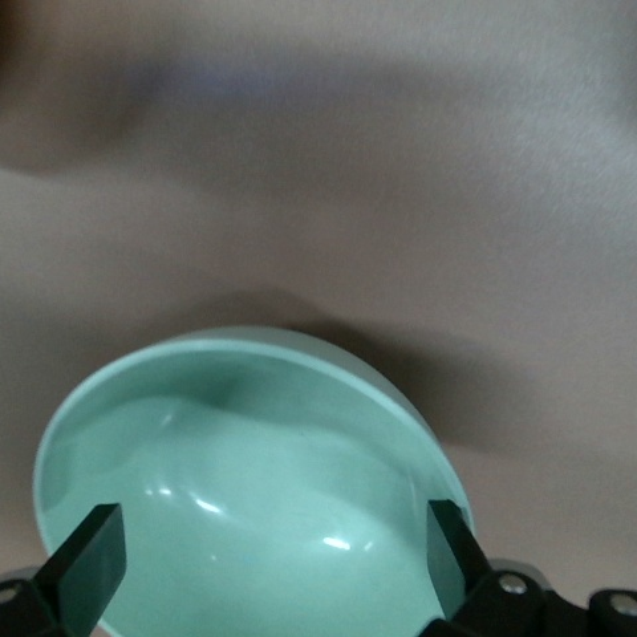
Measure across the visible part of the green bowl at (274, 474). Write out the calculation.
Actual size ≈ 12.8 cm
Edges: (35, 482), (458, 482)
Size in pixels = 458 - 35 = 423 px
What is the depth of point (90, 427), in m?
0.169
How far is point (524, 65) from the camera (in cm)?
14.6
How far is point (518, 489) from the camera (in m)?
0.192
